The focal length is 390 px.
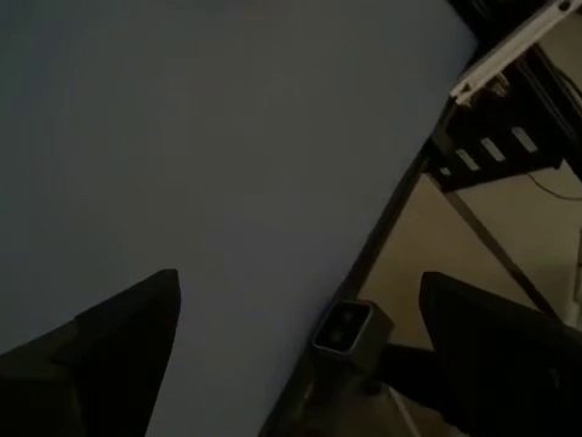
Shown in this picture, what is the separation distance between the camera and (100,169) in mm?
253

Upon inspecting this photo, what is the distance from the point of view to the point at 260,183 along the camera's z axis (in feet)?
1.03

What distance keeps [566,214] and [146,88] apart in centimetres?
271.9

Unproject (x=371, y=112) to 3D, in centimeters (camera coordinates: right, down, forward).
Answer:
(7.8, -10.4, 39.2)

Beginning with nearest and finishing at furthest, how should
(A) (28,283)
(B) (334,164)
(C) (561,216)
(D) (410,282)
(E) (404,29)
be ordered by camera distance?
(A) (28,283), (B) (334,164), (E) (404,29), (D) (410,282), (C) (561,216)

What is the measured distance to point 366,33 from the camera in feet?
1.34

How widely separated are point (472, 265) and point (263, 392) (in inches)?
71.20

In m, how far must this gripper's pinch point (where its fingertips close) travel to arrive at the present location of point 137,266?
0.18

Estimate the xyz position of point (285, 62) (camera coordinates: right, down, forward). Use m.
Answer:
(-0.005, -0.138, 0.348)

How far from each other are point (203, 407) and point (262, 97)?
241mm

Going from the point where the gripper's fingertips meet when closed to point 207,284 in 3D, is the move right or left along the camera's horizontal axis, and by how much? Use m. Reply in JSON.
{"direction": "left", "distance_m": 0.063}

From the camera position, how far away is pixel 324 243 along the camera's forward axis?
0.34 m

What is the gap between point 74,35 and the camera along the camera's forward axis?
0.26 metres

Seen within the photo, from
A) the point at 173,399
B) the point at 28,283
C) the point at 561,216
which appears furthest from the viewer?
the point at 561,216

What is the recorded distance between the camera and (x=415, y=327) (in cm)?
161.5

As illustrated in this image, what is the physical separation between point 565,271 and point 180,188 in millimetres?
2583

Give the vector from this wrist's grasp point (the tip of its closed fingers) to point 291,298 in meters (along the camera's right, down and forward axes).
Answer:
(-0.003, 0.043, 0.201)

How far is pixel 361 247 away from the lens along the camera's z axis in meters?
0.35

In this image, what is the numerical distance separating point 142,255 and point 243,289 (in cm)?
7.7

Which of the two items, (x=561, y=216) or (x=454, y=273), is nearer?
(x=454, y=273)

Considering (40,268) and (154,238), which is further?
(154,238)

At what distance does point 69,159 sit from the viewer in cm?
24.5

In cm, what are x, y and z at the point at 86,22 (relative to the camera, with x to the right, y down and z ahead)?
(-14.2, -13.7, 26.4)

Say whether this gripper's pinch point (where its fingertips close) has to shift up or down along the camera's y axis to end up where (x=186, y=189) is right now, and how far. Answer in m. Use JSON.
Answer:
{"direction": "up", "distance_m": 0.041}

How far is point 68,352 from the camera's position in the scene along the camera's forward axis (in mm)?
60

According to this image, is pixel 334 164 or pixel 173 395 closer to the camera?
pixel 173 395

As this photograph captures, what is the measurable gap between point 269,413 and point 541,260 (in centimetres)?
232.3
